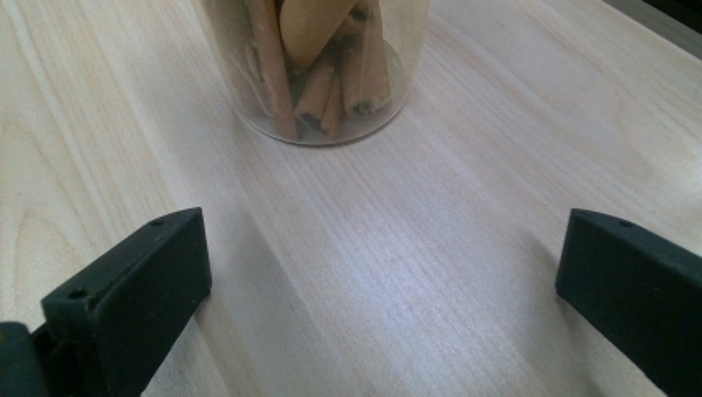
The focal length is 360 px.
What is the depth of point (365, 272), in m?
0.098
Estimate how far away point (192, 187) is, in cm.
11.0
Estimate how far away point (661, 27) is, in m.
0.142
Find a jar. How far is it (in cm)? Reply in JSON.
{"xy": [318, 57], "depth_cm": 9.4}
